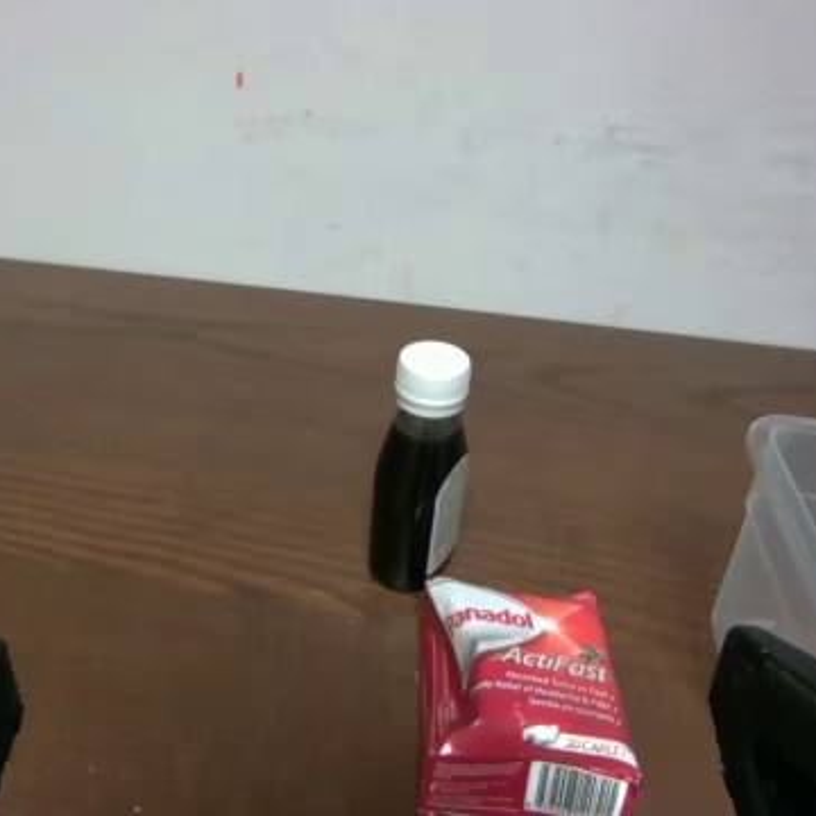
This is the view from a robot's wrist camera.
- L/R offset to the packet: Right: 5.9 cm.
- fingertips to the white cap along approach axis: 20.2 cm.
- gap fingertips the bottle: 21.8 cm.
